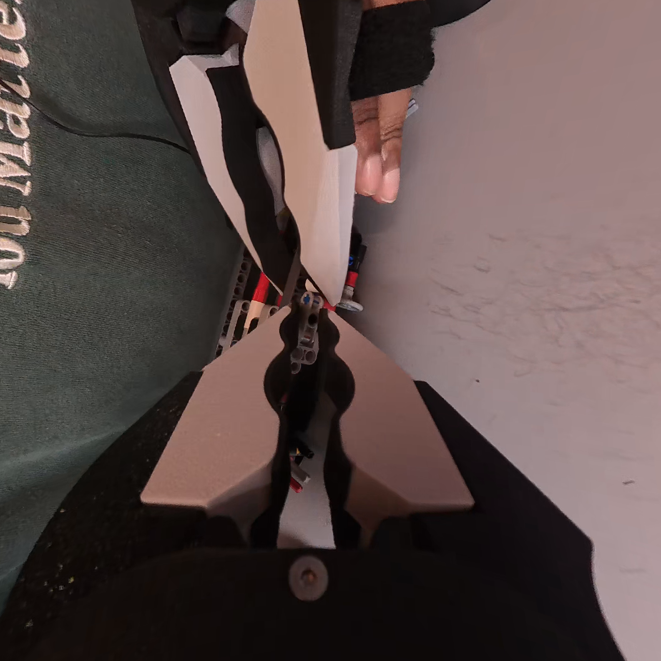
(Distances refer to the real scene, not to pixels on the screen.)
I'm wondering how far pixel (254,275) is from pixel (335,465).
Answer: 0.150 metres
If I'm looking through this camera, how far away is pixel (254,275)?
Answer: 0.200 metres
What distance separates pixel (335,465) from the camera?
Answer: 0.073 metres
I'm trying to figure out if pixel (463,383) or pixel (186,443) is closer to the camera. Which?
Answer: pixel (186,443)
Is it the case that pixel (418,473) is closer to the camera than pixel (261,344)?
Answer: yes
How far is it from pixel (418,473) over to pixel (261,344)?
Answer: 0.060 metres
Camera distance of pixel (512,647)?
Answer: 0.043 metres
